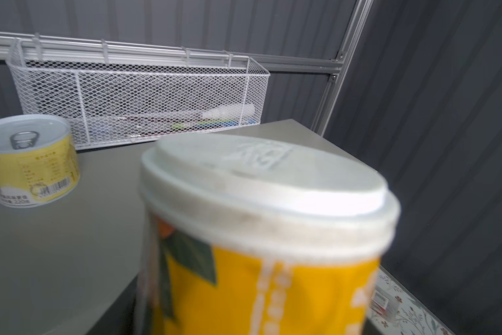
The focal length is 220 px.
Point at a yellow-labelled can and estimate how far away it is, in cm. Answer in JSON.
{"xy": [23, 145], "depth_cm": 20.3}
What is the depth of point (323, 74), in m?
0.714
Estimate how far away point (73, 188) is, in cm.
25.0
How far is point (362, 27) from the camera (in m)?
0.654
